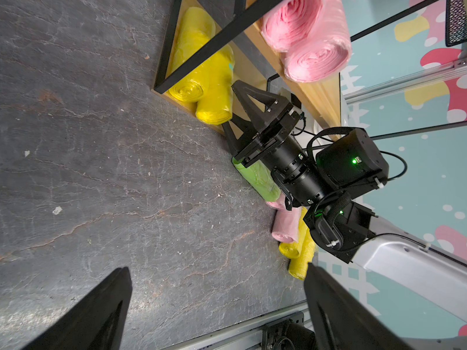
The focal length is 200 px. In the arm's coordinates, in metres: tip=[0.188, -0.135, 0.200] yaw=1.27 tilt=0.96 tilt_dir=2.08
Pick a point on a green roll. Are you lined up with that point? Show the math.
Green roll: pixel (259, 178)
Spot straight below the gripper: (101, 237)
Offset right in the picture ≈ 0.266 m
Offset up in the picture ≈ 0.083 m
Picture right, in the arm's axes = (cos(yaw), sin(yaw)) = (cos(1.27), sin(1.27)) = (0.296, 0.955)
Picture up, in the arm's axes = (-sin(yaw), cos(yaw)) = (-0.955, 0.296)
Move = offset right · picture right + offset up · picture up = 0.266 · (0.296, 0.955) + 0.083 · (-0.955, 0.296) = (-0.001, 0.279) m
New position = tip + move = (0.188, -0.135) + (-0.001, 0.279) = (0.187, 0.144) m
Length of the move = √((-0.001)² + 0.279²) = 0.279 m
Lined up (within 0.02 m)? 0.279 ≥ 0.02, so no
